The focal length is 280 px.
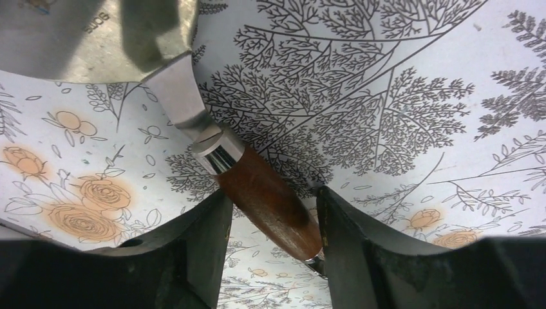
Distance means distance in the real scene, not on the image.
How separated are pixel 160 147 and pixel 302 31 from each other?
0.272 ft

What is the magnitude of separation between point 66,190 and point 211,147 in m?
0.110

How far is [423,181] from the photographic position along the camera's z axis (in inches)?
5.65

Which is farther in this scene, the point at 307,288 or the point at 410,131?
the point at 307,288

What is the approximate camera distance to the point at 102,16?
0.267ft

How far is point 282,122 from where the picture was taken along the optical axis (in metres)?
0.120

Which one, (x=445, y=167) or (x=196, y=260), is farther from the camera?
(x=445, y=167)

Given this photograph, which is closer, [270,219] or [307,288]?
[270,219]

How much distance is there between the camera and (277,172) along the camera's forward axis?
141mm

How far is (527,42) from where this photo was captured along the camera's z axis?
3.71 inches

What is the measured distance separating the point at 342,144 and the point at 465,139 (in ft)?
0.181

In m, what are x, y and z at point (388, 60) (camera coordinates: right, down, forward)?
(0.041, -0.035, 0.100)

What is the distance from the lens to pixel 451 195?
15.1 centimetres

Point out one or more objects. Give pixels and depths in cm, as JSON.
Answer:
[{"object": "metal scraper", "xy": [264, 187], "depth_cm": 11.5}]

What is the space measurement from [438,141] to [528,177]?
0.060 m

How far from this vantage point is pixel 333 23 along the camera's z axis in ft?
0.300

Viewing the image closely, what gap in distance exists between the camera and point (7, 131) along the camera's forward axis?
0.126 m

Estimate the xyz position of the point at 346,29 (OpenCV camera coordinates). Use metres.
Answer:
(0.024, -0.043, 0.093)
